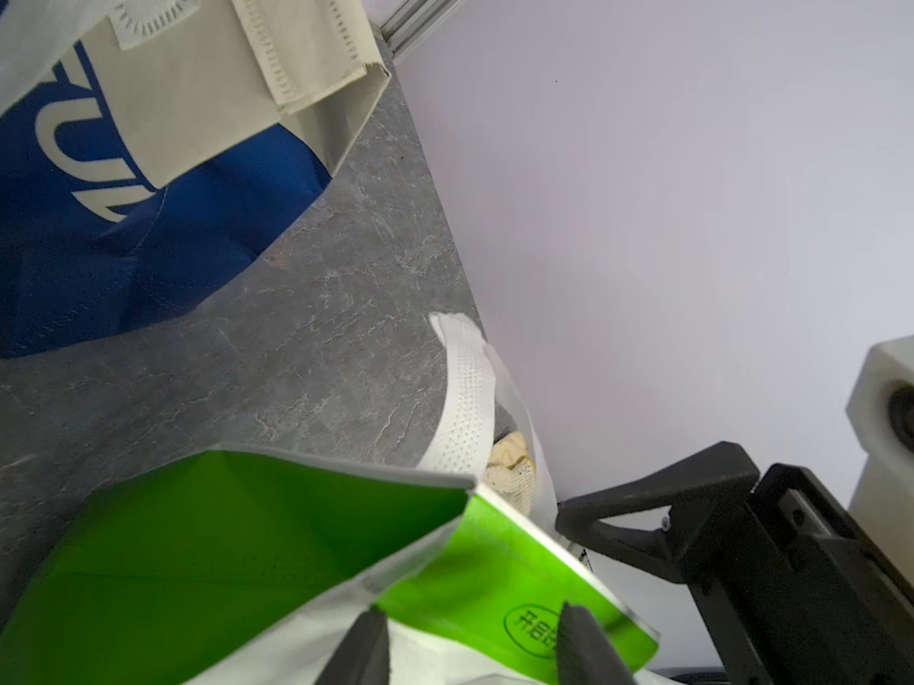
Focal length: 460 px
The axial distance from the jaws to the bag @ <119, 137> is 10.6 centimeters.
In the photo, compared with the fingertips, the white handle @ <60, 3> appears higher.
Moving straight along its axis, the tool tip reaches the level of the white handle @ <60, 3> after 10.0 centimeters.
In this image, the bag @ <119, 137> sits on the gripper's left.
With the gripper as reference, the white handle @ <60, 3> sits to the left.
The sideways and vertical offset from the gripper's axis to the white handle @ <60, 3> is 11.5 centimeters to the left and 11.7 centimeters up.
